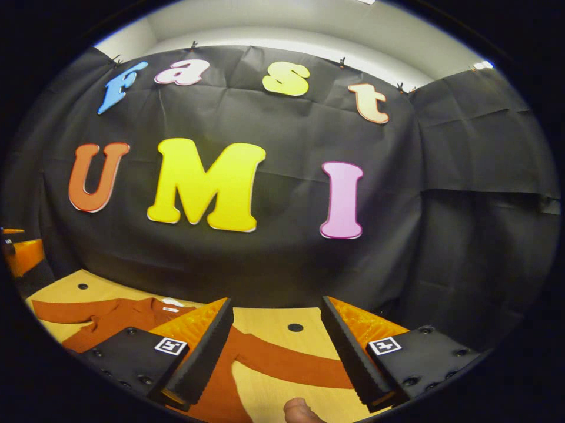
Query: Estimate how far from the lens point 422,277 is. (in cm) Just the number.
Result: 60.4
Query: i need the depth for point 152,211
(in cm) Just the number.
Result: 51.0
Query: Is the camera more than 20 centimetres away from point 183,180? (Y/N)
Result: Y
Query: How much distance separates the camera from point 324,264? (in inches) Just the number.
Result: 26.9
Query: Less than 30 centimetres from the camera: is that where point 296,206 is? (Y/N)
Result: N
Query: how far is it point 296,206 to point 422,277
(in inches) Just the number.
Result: 25.7
